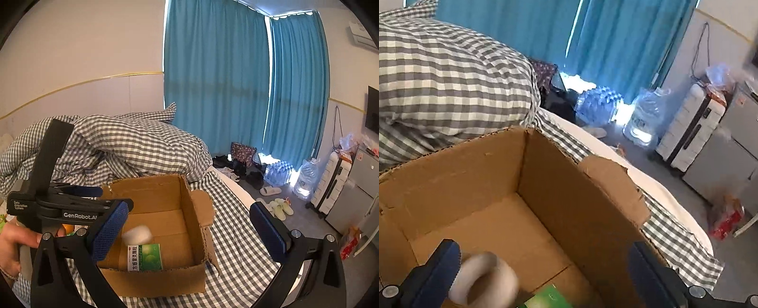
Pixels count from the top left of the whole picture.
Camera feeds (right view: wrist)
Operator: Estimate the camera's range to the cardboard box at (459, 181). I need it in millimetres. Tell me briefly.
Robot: About 301 mm.
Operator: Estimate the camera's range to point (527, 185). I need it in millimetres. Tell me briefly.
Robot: About 386 mm.
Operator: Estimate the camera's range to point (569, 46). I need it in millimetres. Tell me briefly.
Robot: About 2221 mm.
